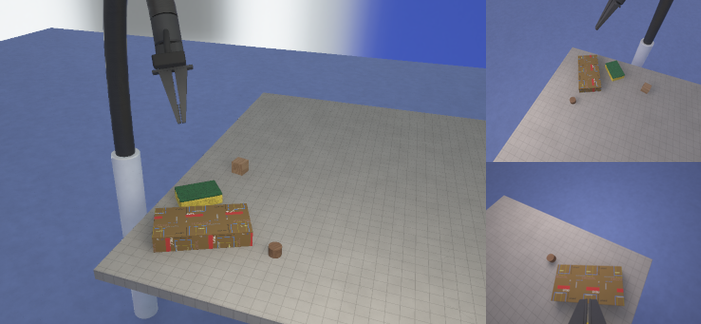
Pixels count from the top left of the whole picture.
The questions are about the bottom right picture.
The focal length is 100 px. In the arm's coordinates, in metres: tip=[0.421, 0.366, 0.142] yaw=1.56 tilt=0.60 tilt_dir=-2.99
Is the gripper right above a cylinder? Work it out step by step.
Cylinder: at (551, 258)
Going straight down, the gripper lands at: (597, 296)
Error right in the image: about -0.180 m
Error up in the image: about 0.133 m
Image right, in the arm's axes = (cos(yaw), sin(yaw)) = (cos(1.56), sin(1.56)) = (0.011, 1.000)
Image up, in the arm's axes = (-sin(yaw), cos(yaw)) = (-1.000, 0.011)
Move = error right * image right + error up * image up = -0.180 * (0.011, 1.000) + 0.133 * (-1.000, 0.011) = (-0.135, -0.179) m
New position = tip + move = (0.421, 0.366) + (-0.135, -0.179) = (0.286, 0.187) m
Length of the move = sqrt((-0.135)^2 + (-0.179)^2) = 0.224 m
Lined up (within 0.02 m)? 0.224 >= 0.02, so no
